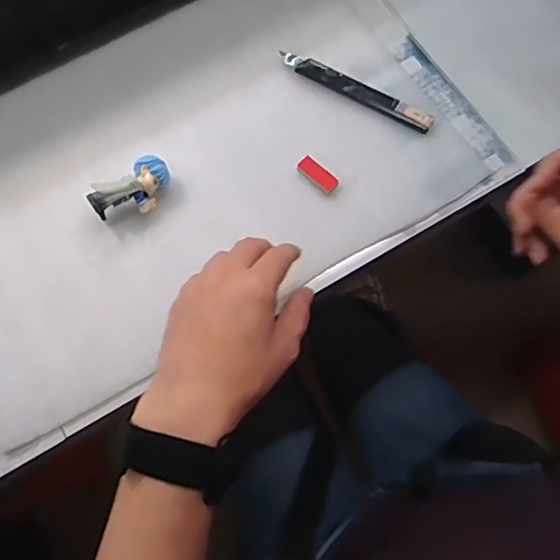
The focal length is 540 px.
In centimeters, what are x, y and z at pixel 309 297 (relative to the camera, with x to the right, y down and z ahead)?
(1.9, 1.1, 34.8)

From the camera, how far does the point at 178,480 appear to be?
0.268 meters

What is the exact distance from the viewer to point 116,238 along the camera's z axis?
0.421 meters

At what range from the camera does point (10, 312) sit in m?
0.408

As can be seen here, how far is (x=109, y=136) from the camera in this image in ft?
1.473

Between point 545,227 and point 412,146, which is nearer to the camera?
point 545,227

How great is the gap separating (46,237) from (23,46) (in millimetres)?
157

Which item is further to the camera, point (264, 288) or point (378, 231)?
point (378, 231)

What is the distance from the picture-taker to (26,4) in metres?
0.416

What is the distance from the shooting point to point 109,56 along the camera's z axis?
468 mm

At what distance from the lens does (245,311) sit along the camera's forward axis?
0.292 metres

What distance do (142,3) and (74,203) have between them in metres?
0.183

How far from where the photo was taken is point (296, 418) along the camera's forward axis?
22.99 inches

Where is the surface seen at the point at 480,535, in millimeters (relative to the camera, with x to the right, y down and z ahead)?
(128, 164, 349)

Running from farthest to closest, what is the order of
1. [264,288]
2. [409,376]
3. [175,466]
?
[409,376], [264,288], [175,466]

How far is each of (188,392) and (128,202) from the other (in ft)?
0.651

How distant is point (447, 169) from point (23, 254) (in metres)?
0.337

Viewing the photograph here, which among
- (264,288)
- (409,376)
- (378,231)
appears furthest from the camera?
(409,376)

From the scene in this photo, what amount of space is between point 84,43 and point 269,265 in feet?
0.952

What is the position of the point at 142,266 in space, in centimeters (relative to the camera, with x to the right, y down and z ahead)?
(-10.5, -1.0, 41.5)

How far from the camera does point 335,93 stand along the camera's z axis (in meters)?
0.447

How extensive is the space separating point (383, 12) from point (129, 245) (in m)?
0.298

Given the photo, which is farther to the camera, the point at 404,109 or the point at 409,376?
the point at 409,376
